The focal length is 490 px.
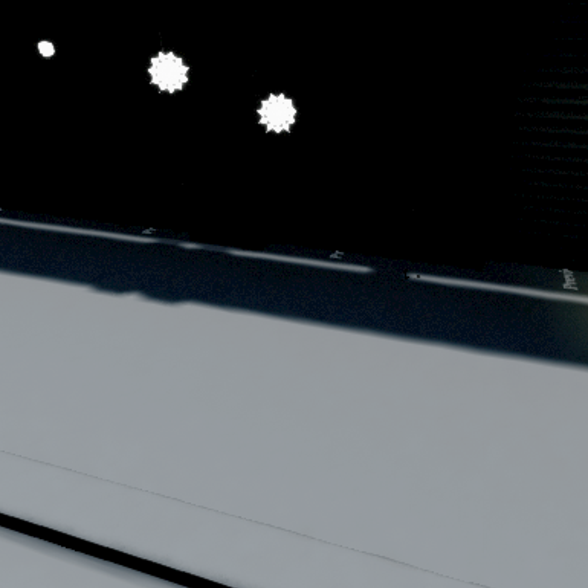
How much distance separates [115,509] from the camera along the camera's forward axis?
298 centimetres

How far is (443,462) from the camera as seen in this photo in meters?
3.24

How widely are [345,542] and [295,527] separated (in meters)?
0.31

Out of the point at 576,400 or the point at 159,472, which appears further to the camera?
the point at 576,400

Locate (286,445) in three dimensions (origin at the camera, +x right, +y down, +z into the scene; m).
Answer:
(-0.05, 1.06, 3.41)

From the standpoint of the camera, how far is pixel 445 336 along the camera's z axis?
4.40 m

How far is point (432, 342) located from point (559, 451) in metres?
1.36

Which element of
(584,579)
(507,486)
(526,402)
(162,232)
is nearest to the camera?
(584,579)

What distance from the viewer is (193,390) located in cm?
393

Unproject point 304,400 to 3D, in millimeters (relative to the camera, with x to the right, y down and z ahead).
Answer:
(90, 836, 3788)

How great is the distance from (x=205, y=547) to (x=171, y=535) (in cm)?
22

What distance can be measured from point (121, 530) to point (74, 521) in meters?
0.32

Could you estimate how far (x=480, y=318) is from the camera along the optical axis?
15.2 ft

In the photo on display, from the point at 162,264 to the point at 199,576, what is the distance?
3.69 meters

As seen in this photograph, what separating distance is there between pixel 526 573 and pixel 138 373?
3.07 meters

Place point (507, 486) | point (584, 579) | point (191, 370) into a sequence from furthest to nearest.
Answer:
point (191, 370), point (507, 486), point (584, 579)

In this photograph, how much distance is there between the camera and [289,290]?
5.15 meters

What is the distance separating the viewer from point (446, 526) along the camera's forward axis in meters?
2.87

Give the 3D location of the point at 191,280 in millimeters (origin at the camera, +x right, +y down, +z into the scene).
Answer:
(-1109, -141, 5393)

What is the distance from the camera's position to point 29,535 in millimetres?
3131

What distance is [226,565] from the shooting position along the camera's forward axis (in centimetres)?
267

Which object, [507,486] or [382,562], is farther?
[507,486]

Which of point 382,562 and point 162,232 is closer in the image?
point 382,562
